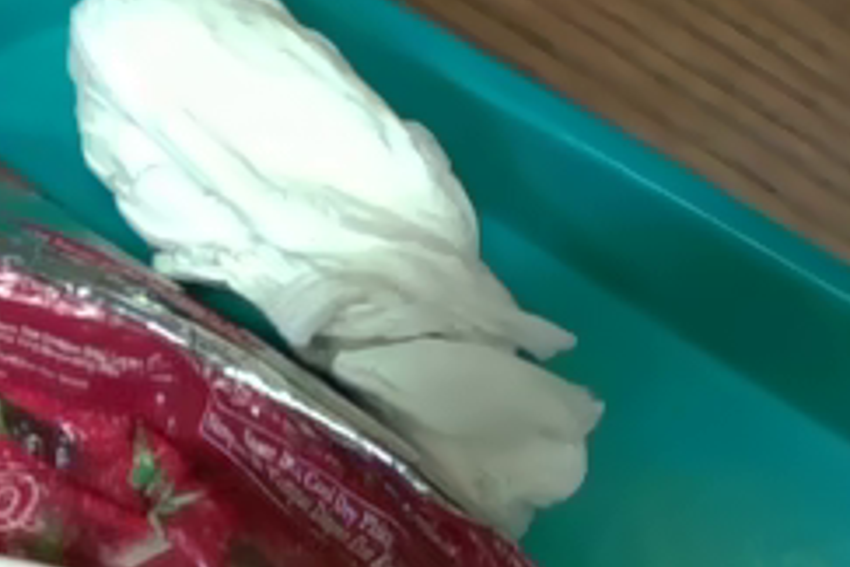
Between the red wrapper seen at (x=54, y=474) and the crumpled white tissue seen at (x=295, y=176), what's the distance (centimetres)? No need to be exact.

5 centimetres

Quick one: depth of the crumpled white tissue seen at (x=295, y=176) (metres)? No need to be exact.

0.14 metres

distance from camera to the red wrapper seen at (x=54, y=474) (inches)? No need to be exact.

6 inches

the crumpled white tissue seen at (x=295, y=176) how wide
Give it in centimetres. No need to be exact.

3 centimetres

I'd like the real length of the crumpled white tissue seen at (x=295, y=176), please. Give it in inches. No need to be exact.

3 inches

